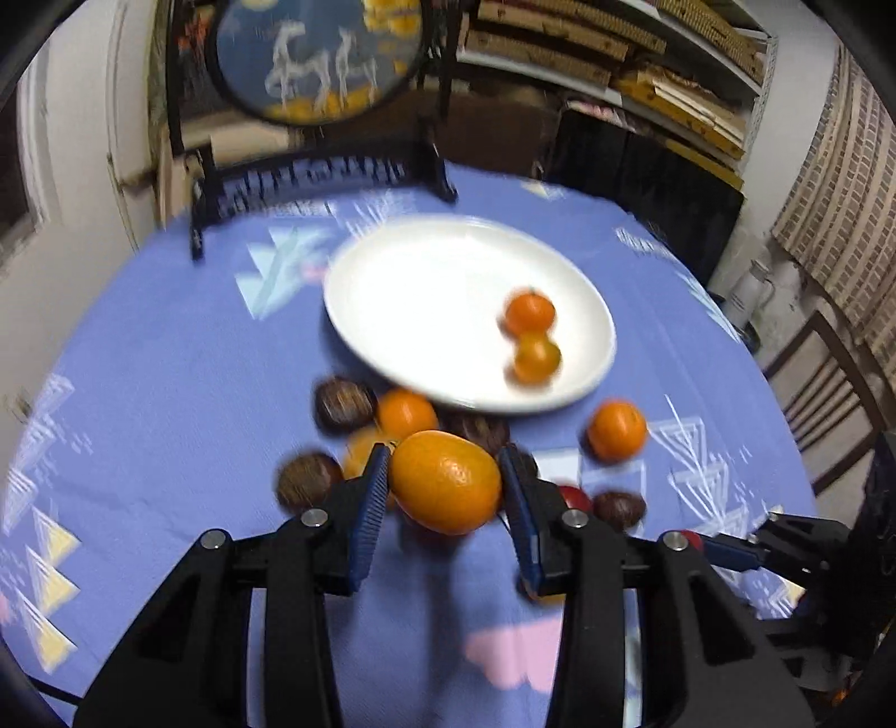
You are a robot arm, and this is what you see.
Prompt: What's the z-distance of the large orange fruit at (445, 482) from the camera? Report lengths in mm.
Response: Roughly 102 millimeters.

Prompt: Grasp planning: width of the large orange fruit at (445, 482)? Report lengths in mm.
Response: I'd say 39 millimeters.

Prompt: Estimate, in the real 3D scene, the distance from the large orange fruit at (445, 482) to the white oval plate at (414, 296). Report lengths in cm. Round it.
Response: Just about 23 centimeters.

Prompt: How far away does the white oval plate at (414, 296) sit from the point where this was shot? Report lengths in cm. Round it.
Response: Around 30 centimeters.

